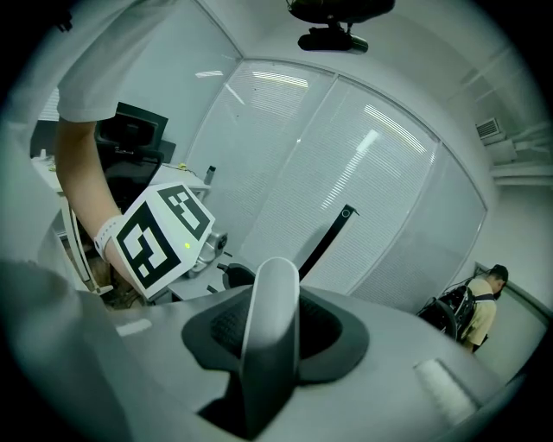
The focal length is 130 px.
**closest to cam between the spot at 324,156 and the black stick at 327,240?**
black stick at 327,240

